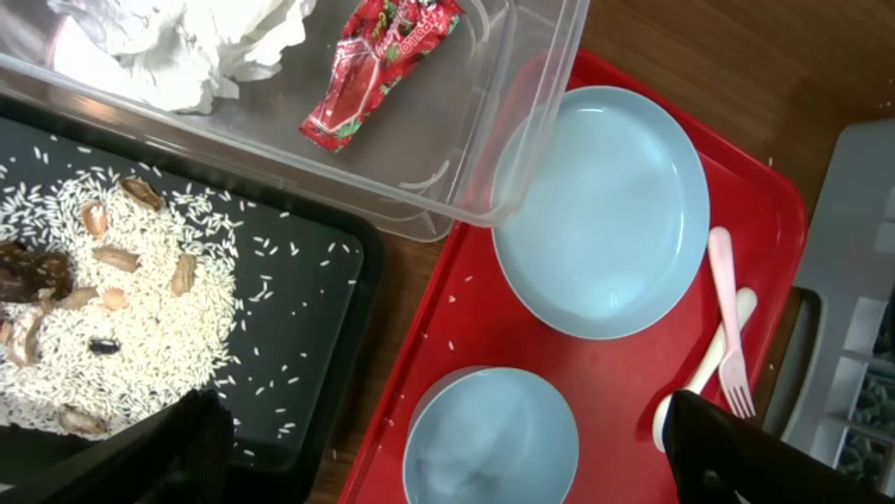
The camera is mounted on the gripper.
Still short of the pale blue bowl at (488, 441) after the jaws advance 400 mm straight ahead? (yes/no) No
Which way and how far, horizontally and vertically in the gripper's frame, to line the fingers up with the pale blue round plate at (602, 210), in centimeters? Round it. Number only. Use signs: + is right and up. 12, -5
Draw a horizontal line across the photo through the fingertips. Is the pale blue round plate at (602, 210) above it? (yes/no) Yes
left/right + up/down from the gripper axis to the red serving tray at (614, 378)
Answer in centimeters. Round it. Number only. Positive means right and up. 13, -18
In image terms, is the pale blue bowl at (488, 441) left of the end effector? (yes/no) No
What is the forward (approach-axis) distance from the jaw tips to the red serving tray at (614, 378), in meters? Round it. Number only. 0.21
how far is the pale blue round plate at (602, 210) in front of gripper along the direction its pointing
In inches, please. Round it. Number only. 10
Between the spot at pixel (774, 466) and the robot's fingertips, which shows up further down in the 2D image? The spot at pixel (774, 466)
